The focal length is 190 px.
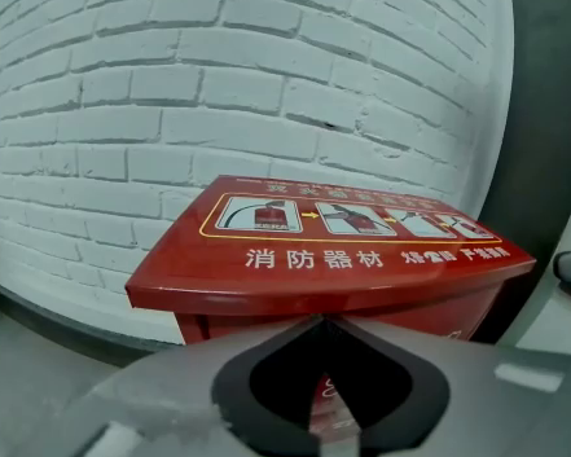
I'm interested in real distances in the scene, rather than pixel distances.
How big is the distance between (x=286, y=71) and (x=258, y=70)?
0.041 meters

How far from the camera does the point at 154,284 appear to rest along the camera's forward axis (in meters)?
0.101

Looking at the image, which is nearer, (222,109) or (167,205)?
(222,109)

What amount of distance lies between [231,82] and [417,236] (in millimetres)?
300

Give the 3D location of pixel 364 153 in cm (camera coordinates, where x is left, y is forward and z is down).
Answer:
(-12.8, 28.9, -12.4)

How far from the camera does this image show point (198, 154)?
0.276 metres

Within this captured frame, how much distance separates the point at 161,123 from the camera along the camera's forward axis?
25.1 centimetres

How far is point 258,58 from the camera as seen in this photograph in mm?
221

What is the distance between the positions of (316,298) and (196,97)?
30.2 centimetres

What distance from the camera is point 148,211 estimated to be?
308mm

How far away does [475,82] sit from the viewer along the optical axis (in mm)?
223

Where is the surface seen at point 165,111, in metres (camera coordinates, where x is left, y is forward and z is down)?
(0.184, 0.244, -0.167)

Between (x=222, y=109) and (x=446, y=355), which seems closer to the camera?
(x=446, y=355)

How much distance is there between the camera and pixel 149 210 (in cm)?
30.7

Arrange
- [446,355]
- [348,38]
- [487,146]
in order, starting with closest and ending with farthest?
[446,355]
[348,38]
[487,146]

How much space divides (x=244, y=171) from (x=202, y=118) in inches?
3.95

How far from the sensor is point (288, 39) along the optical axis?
20.9 cm
